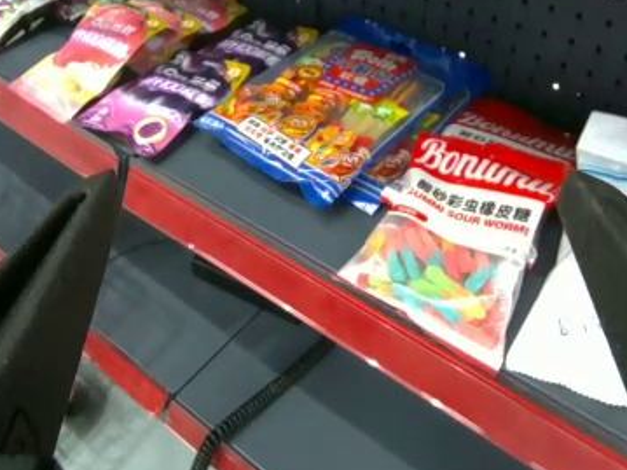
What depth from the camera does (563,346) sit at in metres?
0.38

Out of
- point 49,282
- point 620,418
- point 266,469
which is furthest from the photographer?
point 266,469

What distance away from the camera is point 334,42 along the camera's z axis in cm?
60.1

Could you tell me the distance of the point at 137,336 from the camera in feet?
2.97

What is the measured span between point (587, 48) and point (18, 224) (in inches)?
37.51

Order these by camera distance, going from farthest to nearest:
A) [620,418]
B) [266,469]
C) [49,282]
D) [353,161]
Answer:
[266,469] → [353,161] → [620,418] → [49,282]

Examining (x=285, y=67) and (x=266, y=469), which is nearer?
(x=285, y=67)

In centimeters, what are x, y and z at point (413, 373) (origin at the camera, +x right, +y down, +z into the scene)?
(7.1, 9.6, 41.6)

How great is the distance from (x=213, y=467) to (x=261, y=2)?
624 millimetres

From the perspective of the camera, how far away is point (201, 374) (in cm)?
86.0

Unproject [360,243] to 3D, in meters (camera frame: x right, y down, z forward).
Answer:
(0.038, 0.006, 0.460)

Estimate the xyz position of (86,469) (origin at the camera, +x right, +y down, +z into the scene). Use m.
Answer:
(-0.335, 0.346, 0.872)

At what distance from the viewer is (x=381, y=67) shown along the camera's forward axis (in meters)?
0.57

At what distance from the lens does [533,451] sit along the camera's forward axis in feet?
1.27

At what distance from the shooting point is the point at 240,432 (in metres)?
0.80

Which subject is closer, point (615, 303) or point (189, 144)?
point (615, 303)

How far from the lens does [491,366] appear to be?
0.38 metres

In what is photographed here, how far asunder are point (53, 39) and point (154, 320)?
0.44 m

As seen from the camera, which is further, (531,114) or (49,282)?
(531,114)

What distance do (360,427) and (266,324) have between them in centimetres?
21.2

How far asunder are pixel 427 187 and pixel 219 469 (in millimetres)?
549

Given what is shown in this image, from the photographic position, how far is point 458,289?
1.330 feet

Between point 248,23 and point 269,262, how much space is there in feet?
1.37
